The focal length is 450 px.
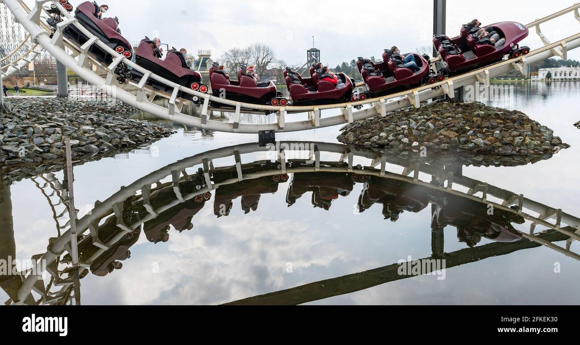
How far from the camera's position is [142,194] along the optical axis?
695 cm

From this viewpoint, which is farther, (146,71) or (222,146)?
(222,146)

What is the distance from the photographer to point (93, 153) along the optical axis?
10430 millimetres

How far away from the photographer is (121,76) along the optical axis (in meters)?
9.54

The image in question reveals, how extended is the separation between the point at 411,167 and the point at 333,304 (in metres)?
5.51

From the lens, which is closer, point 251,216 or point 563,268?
point 563,268

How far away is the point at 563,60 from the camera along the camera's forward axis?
400 inches

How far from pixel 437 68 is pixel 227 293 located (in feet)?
33.6

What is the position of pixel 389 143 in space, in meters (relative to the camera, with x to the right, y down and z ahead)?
(2.42, -0.70, 10.86)

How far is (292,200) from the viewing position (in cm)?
653

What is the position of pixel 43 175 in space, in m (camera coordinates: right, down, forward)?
(-4.45, 0.05, 8.11)

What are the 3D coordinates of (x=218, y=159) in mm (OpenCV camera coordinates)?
(-1571, -286, 9891)

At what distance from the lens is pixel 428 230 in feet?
16.6

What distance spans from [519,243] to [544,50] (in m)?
7.42

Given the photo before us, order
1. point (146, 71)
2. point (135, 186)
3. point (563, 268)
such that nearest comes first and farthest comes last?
point (563, 268), point (135, 186), point (146, 71)

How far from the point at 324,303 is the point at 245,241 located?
1.60 m

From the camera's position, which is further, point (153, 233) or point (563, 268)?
point (153, 233)

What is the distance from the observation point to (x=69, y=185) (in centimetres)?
406

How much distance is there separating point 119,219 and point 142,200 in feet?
3.09

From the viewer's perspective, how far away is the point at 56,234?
5098 millimetres

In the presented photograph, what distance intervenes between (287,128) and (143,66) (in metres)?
3.75
